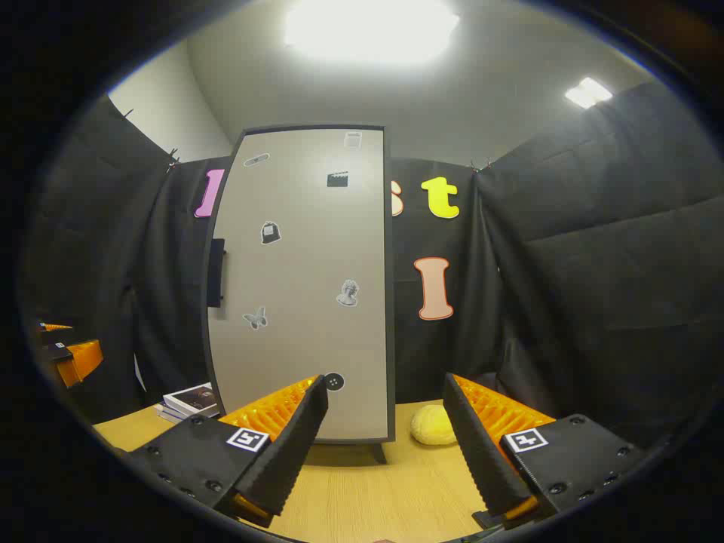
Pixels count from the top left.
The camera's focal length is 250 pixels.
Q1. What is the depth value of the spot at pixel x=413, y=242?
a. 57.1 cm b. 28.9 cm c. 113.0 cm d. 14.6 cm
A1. c. 113.0 cm

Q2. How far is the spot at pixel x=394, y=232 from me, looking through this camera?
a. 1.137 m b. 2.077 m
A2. a. 1.137 m

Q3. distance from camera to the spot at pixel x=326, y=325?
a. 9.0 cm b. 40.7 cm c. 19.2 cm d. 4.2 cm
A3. b. 40.7 cm

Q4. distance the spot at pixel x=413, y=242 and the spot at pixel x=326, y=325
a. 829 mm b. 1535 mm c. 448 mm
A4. a. 829 mm

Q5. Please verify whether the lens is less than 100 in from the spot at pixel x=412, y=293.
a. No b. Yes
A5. b. Yes

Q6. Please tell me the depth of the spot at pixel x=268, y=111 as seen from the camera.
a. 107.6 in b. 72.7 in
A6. b. 72.7 in

